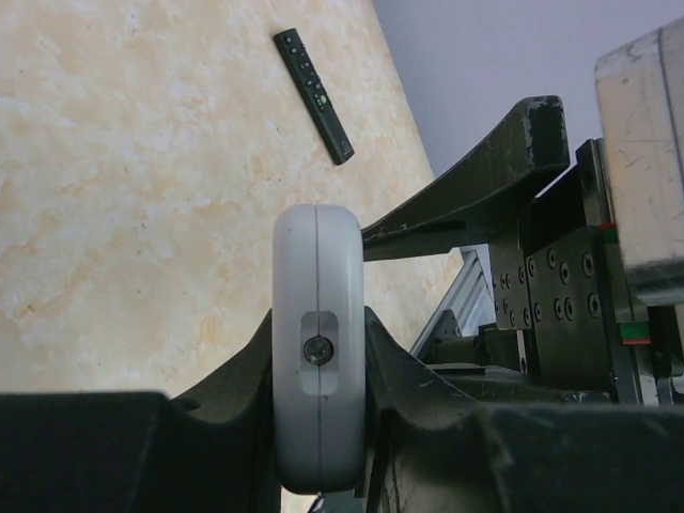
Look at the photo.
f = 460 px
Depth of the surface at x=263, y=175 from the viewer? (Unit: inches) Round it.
Roughly 17 in from the viewpoint.
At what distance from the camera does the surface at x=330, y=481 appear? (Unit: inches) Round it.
The depth is 3 in.
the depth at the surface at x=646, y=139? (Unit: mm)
That's 67 mm.
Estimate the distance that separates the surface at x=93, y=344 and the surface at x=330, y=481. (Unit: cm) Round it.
Somewhere around 23 cm.
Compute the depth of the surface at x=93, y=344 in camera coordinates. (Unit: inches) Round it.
About 10 in from the camera.
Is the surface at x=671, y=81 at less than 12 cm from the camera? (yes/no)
yes
